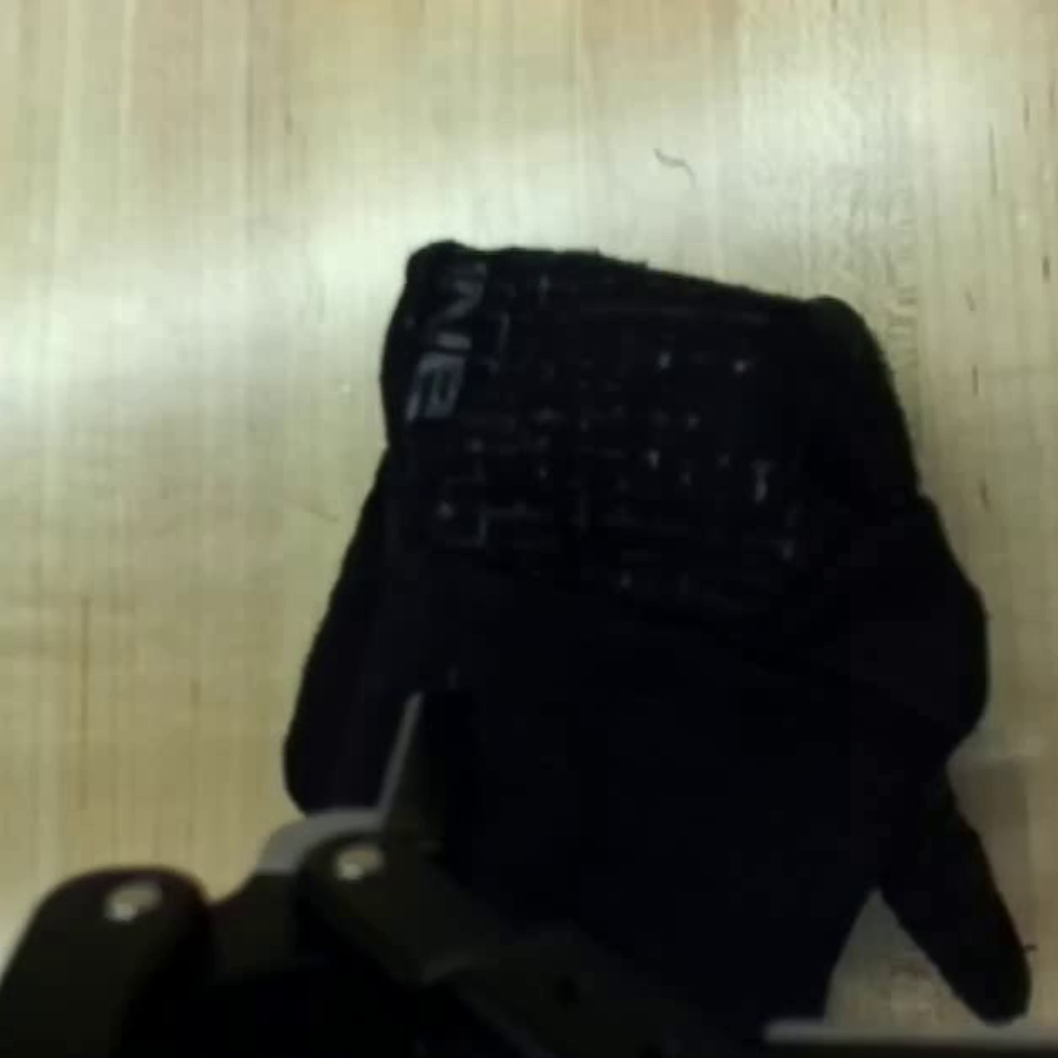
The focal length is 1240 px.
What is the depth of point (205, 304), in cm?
21.7
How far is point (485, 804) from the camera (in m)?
0.178
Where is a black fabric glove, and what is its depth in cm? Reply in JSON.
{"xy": [652, 562], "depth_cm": 16.5}
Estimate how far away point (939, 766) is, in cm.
16.9
